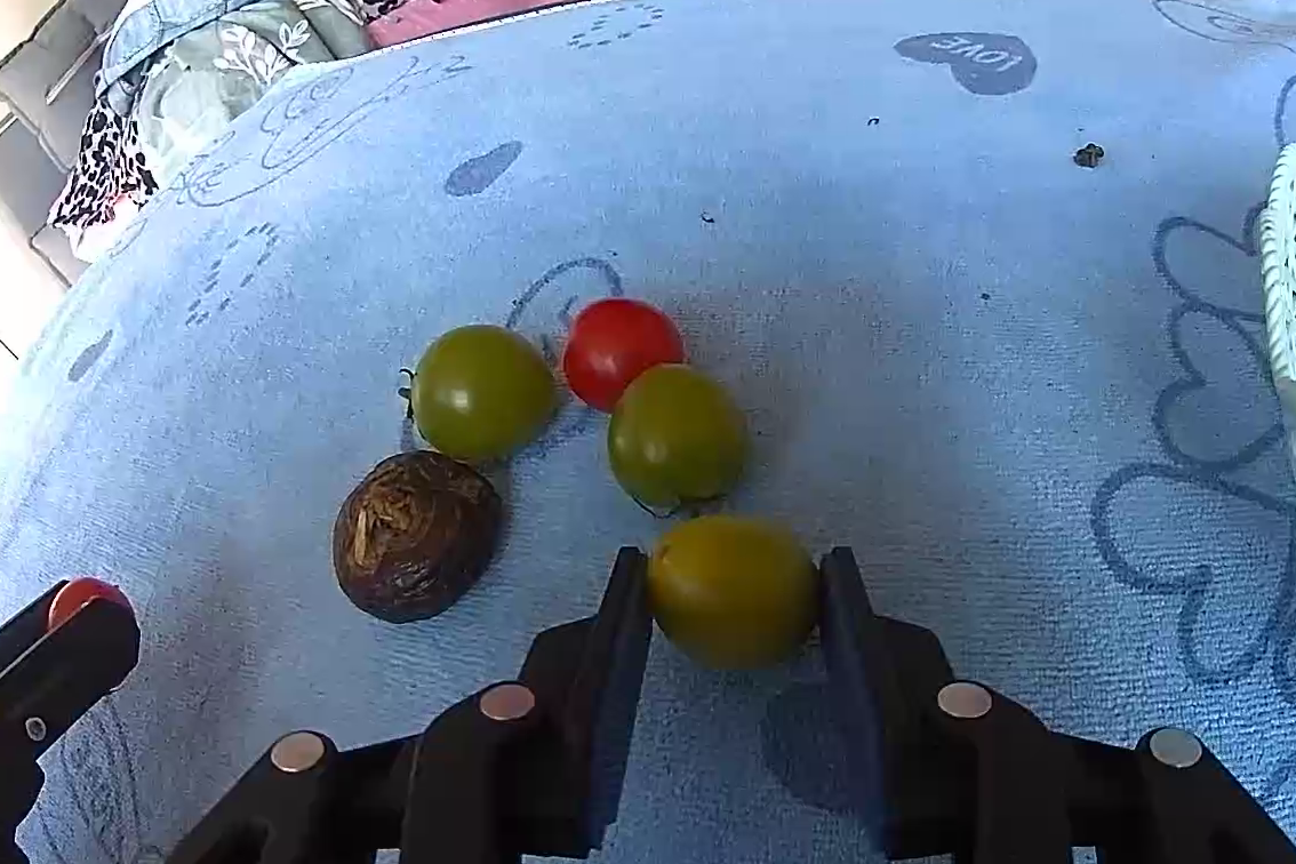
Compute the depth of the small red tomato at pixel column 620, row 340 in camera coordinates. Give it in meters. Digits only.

0.16

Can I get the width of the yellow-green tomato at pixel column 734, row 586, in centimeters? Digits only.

3

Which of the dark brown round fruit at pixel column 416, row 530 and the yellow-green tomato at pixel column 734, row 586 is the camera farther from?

dark brown round fruit

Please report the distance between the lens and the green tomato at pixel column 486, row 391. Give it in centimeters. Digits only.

15

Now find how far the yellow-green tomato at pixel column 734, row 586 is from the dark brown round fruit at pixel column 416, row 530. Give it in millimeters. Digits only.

70

